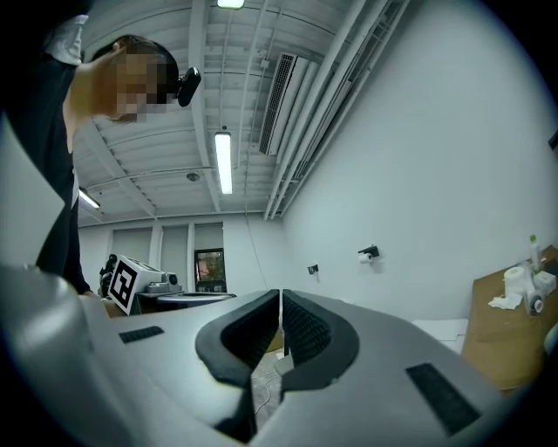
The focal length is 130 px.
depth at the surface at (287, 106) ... 1.2 meters
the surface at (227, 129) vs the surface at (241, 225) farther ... The surface at (241, 225)
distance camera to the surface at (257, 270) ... 2.8 meters
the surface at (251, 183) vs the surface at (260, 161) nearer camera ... The surface at (260, 161)
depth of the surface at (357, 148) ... 1.2 meters
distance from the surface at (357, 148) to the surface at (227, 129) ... 1.6 meters
